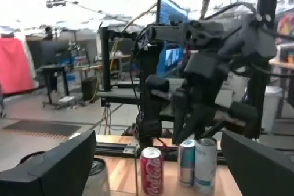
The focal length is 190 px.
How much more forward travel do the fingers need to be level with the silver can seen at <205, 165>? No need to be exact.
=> 0.31 metres.
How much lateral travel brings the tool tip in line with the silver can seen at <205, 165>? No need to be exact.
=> Right 0.16 metres.
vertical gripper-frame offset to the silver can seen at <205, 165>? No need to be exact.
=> Down 0.26 metres.
